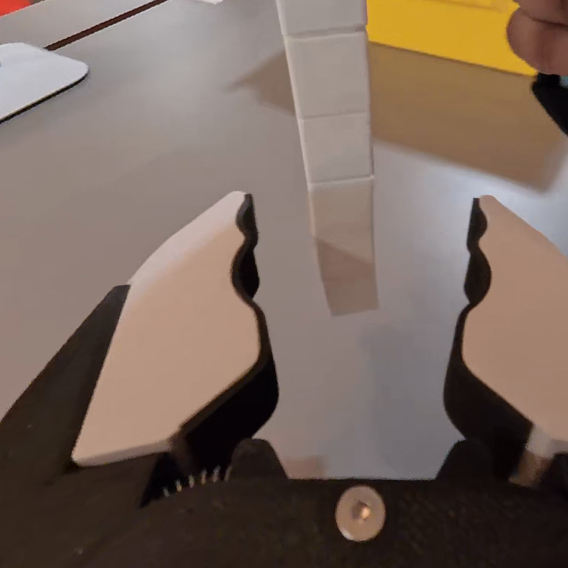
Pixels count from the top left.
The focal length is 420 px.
the grey table at (33, 217) depth value	31.5cm
farther of the surface at (185, 454) and the surface at (55, 200)	the surface at (55, 200)
the surface at (286, 93) range from camera	35.2cm
